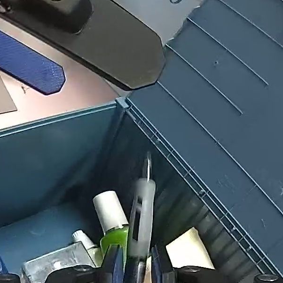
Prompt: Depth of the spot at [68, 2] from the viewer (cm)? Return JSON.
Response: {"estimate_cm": 7.5}

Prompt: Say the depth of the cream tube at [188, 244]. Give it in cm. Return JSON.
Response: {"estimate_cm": 17.3}

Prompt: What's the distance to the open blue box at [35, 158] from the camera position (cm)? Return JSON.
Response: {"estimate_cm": 18.8}

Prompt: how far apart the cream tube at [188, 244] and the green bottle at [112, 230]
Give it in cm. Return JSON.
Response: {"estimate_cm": 5.0}

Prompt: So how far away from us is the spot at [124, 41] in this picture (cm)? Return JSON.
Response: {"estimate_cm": 9.1}

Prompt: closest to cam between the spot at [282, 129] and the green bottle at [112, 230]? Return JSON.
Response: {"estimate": "spot at [282, 129]"}

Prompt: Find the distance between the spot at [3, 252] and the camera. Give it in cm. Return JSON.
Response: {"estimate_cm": 20.7}

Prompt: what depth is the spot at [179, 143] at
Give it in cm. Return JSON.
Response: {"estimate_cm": 18.2}

